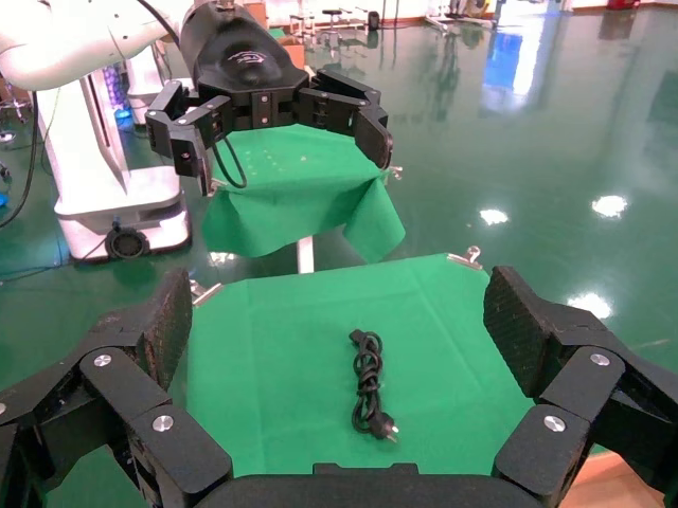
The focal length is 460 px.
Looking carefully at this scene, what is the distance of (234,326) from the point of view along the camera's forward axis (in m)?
0.782

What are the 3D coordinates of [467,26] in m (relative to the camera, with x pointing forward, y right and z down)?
(4.901, 1.332, -2.368)

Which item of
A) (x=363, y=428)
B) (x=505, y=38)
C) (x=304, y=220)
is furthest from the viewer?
(x=505, y=38)

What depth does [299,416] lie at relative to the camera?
0.638 metres

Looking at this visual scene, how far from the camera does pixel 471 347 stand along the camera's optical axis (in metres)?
0.759

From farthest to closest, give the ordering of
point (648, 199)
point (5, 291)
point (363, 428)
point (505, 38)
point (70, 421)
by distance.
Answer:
point (505, 38), point (648, 199), point (5, 291), point (363, 428), point (70, 421)

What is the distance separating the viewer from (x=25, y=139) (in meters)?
2.796

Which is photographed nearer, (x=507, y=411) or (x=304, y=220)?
(x=507, y=411)

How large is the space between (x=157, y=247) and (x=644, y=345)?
1.735 meters

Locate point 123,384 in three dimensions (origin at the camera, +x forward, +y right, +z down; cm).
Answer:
(8.9, -4.3, 2.6)

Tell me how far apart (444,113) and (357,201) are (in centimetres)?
185.3

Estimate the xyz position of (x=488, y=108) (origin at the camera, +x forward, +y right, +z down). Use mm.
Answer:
(3057, 965, -943)

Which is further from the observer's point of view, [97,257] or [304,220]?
[97,257]

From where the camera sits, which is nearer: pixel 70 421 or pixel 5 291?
pixel 70 421

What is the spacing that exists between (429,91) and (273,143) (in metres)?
2.191

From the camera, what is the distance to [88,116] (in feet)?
5.217

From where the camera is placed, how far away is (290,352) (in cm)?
73.6

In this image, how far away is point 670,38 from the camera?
14.497 feet

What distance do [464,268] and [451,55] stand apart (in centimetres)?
368.1

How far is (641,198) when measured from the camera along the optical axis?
2.107 meters

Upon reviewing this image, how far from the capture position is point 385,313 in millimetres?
823

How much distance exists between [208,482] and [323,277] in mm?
842

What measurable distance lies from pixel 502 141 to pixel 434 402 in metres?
2.253
